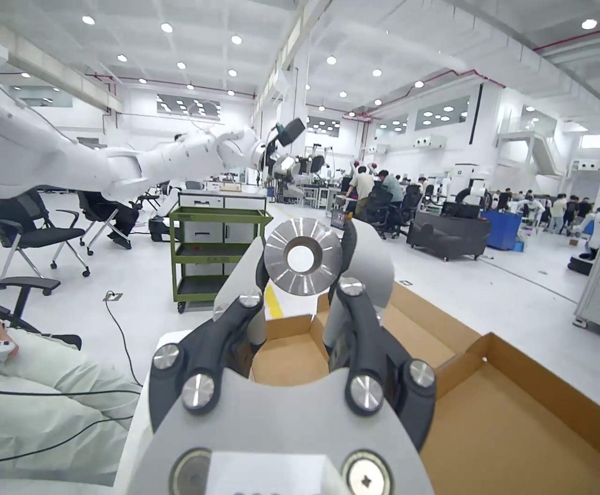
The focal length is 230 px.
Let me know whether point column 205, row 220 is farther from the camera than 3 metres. No.
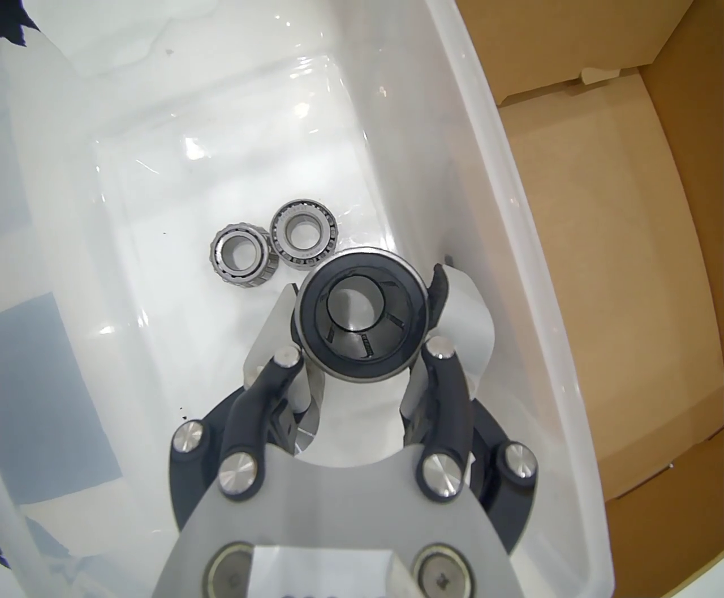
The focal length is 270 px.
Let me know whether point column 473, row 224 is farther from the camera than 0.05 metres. Yes.
